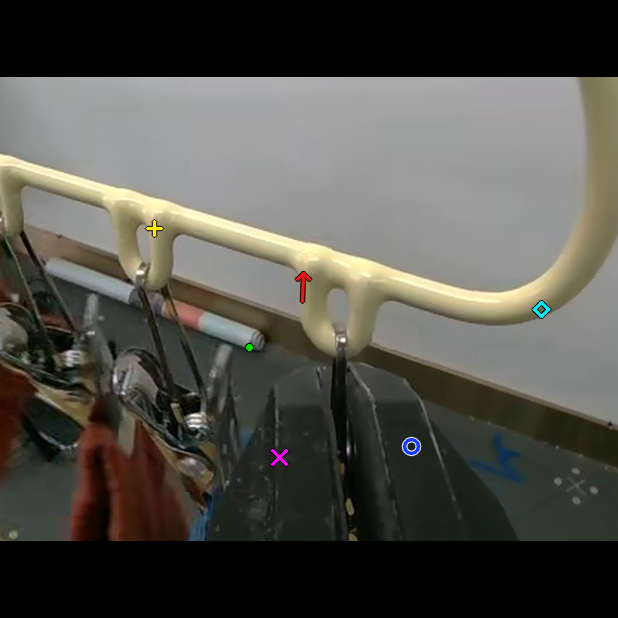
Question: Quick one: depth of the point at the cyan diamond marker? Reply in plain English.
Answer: It's about 10.3 cm away.

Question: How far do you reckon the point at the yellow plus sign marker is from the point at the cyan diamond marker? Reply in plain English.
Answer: Close to 8.5 cm.

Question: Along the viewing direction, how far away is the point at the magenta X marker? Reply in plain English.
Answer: Estimated at 7.2 cm.

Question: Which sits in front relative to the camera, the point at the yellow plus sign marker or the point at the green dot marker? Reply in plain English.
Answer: The closer one is the point at the yellow plus sign marker.

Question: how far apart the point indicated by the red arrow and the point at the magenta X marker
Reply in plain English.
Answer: Approximately 5.2 cm.

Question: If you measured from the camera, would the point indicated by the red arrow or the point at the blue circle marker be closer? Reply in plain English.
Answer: The point at the blue circle marker is closer to the camera.

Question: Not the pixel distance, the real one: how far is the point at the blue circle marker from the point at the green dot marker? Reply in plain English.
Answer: That's roughly 109.9 cm.

